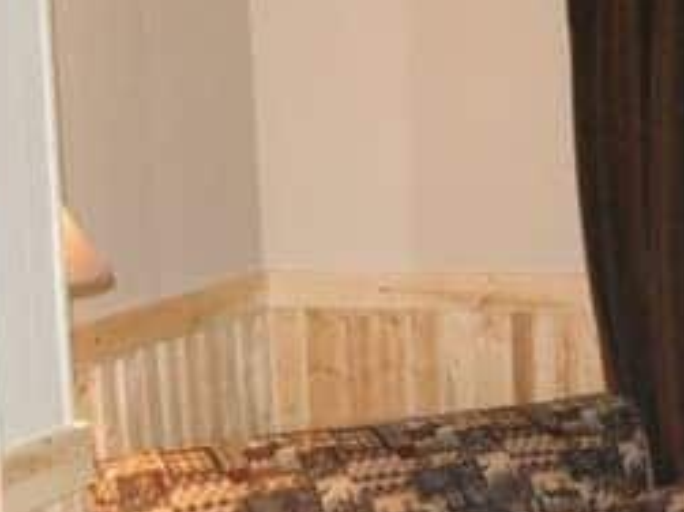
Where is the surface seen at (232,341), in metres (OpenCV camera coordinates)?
(-0.26, 0.21, 4.13)

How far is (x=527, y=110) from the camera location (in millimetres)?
4003

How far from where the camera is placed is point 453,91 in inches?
160

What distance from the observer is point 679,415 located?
146 inches

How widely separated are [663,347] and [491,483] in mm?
590

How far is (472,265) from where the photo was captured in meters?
4.12

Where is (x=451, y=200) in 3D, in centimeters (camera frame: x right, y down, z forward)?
(27, -14, 412)

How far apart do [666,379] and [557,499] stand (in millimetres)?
480

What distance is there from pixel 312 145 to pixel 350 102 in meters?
0.15

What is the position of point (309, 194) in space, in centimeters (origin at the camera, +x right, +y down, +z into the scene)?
(-8, -15, 426)

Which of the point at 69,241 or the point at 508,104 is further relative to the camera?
the point at 508,104

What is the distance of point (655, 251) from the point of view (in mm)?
3730

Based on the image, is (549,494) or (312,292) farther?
(312,292)

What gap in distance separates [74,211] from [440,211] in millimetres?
1031

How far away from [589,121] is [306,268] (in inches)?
35.0

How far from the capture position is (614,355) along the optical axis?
3802 mm

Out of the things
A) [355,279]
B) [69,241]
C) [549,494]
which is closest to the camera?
[69,241]

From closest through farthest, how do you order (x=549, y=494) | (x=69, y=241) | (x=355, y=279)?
1. (x=69, y=241)
2. (x=549, y=494)
3. (x=355, y=279)

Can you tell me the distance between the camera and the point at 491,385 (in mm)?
4131

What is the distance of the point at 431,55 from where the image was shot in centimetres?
409

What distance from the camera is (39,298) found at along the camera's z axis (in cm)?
236

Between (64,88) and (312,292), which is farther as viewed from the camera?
(312,292)

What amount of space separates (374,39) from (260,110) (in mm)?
352
